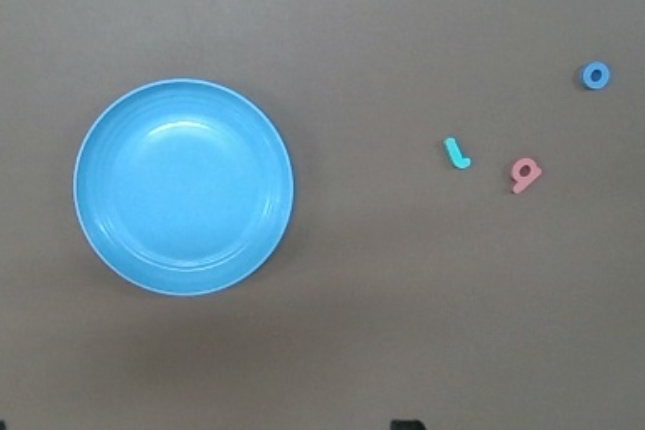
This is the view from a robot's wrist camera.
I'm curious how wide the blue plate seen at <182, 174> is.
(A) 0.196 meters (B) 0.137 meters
(A)
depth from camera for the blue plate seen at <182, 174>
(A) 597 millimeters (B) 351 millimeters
(A)
